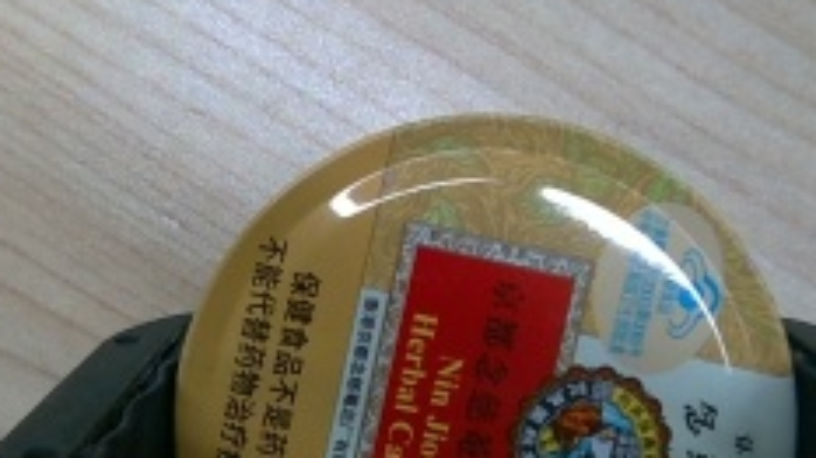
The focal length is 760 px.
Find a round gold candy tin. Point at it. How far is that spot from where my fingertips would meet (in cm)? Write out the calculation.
Where the fingertips would meet: pixel (468, 368), depth ≈ 11.2 cm
Round gold candy tin: pixel (488, 400), depth ≈ 7.5 cm
Forward = object depth − fingertip depth = 7.5 − 11.2 = -3.7 cm
Right of the fingertips ≈ -0.1 cm
Down from the fingertips ≈ 0.0 cm
Distance = √(forward² + right² + down²) = √((-3.7)² + (-0.1)² + 0.0²) = 3.7 cm
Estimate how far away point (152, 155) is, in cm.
10.7
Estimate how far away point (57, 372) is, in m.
0.107
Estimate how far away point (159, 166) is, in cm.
10.7
